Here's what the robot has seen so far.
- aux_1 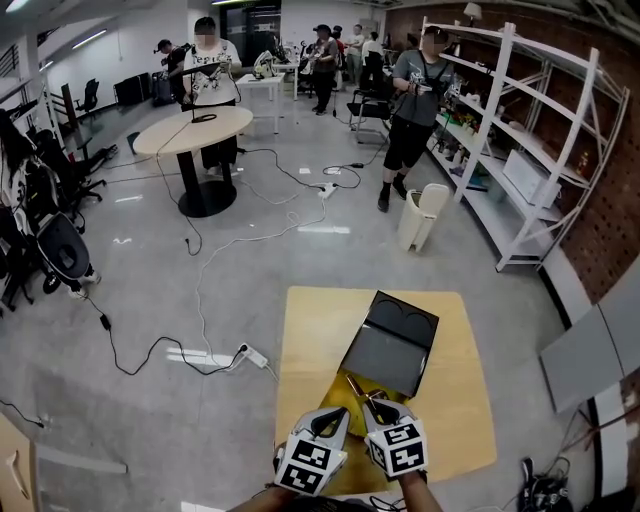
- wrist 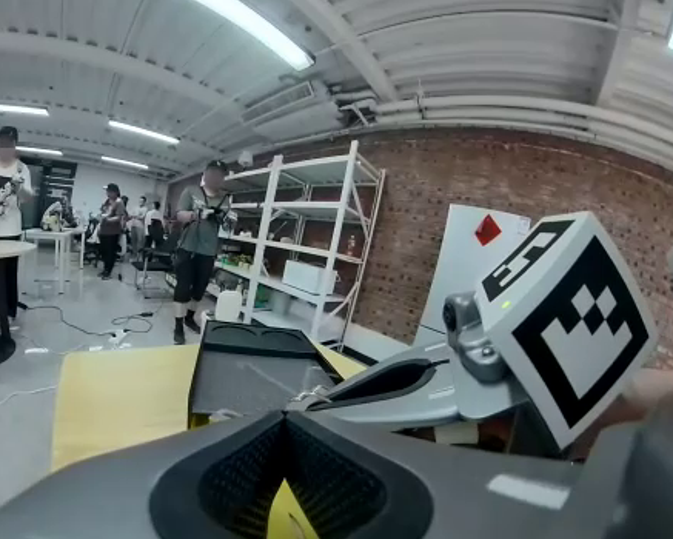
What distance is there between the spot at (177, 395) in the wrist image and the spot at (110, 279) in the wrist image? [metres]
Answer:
roughly 3.76 metres
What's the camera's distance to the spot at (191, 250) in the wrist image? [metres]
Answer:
roughly 1.61 metres
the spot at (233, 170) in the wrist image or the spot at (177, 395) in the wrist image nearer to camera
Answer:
the spot at (177, 395) in the wrist image
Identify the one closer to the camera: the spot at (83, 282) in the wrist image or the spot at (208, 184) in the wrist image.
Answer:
the spot at (208, 184) in the wrist image
